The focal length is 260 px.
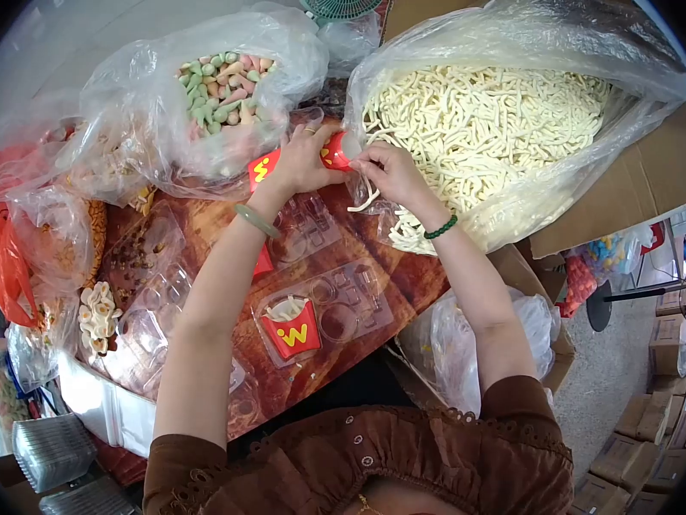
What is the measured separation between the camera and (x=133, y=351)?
35.8cm

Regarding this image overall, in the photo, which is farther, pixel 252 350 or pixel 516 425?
pixel 252 350

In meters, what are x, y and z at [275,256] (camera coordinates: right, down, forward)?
(-0.107, -0.002, 0.408)

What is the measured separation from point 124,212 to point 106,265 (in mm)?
119

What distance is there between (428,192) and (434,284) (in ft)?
0.55

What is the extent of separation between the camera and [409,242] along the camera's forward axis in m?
0.42

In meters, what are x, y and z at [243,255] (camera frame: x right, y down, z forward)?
(-0.119, -0.003, 0.297)

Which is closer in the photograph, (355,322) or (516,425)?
(516,425)

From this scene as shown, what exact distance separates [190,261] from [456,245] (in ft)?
1.40

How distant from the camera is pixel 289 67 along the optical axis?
0.36 metres

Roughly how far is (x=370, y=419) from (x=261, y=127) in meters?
0.47

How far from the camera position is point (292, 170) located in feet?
1.10

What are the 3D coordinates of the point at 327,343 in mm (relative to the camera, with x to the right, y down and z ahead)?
(-25, 136, 399)

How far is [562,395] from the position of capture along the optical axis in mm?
1085

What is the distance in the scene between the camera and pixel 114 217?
408mm

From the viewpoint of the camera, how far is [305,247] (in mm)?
416

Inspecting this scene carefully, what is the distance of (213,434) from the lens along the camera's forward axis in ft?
0.62

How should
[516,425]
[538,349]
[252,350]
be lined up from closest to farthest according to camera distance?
[516,425], [252,350], [538,349]

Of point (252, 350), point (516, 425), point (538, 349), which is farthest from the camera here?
point (538, 349)

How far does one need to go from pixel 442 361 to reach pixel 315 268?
44.7cm

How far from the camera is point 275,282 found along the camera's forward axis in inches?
16.00

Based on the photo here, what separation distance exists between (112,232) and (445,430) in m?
0.67
